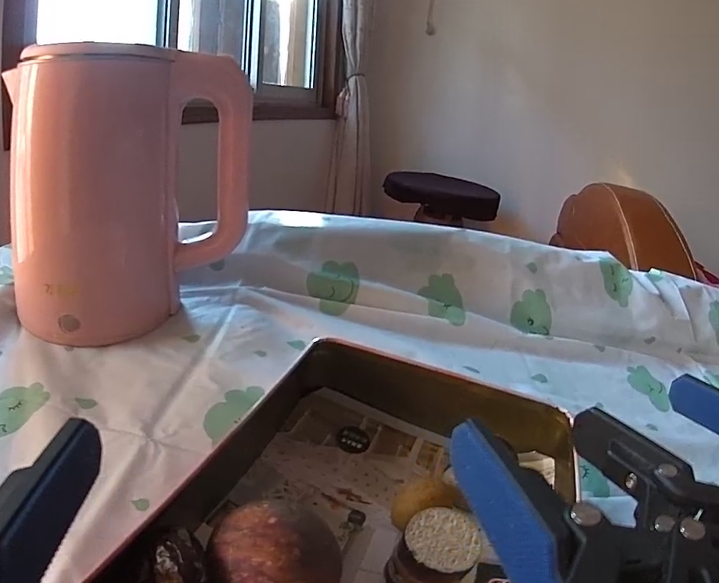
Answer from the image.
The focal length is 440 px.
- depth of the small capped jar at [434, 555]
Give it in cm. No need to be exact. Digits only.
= 14
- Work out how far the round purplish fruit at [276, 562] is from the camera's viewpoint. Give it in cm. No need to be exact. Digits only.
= 12
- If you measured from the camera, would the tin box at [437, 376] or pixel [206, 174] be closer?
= tin box at [437, 376]
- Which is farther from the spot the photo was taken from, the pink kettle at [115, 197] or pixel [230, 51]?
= pixel [230, 51]
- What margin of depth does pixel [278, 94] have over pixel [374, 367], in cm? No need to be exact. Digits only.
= 157
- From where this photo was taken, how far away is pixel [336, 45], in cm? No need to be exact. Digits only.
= 206
